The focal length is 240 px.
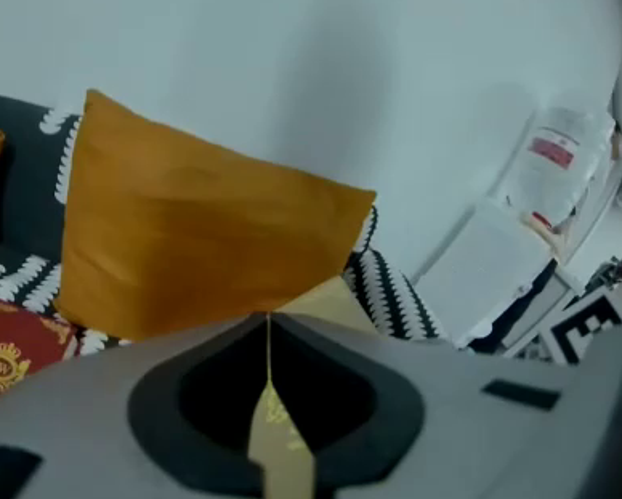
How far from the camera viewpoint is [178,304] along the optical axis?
0.330 m

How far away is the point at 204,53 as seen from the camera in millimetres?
302

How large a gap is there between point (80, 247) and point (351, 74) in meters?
0.571

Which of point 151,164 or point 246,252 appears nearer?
point 151,164

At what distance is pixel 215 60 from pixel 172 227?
0.306m

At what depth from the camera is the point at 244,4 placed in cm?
26.5

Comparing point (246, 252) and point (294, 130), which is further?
point (294, 130)

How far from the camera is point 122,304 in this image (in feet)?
0.974

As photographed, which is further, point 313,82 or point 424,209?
point 424,209

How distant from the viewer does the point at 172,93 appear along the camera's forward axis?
328mm

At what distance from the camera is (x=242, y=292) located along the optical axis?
0.367 meters

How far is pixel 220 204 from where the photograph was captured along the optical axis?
29.6 centimetres

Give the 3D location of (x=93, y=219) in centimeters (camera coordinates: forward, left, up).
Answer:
(23.7, 27.8, 2.6)

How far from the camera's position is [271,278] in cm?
38.0

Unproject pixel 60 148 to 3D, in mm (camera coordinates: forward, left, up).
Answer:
(260, 433, 154)

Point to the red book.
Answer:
(0, 368)

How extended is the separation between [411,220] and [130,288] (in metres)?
0.767

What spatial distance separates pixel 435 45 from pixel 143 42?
0.627 m
